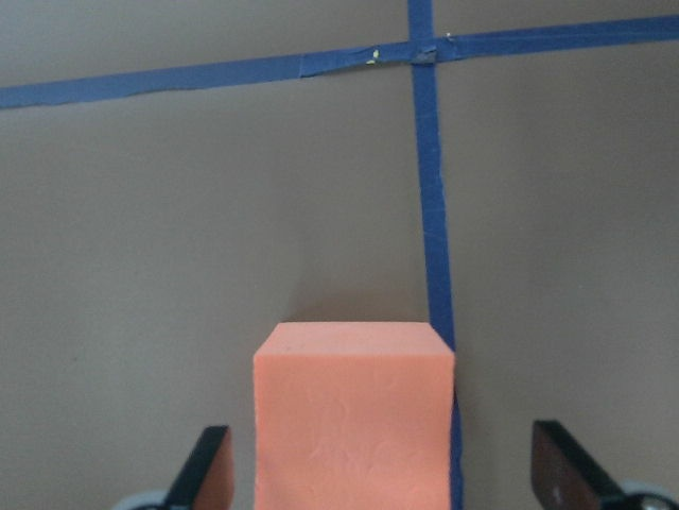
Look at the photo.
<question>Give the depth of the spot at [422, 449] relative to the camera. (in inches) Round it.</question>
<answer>6 in</answer>
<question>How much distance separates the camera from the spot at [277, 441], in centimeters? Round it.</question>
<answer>15 cm</answer>
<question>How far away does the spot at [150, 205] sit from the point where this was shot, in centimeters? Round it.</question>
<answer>21 cm</answer>
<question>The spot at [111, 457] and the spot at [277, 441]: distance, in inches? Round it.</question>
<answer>4 in</answer>
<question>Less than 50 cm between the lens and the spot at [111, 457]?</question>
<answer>Yes</answer>
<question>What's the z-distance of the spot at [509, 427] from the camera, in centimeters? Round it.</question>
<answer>21 cm</answer>
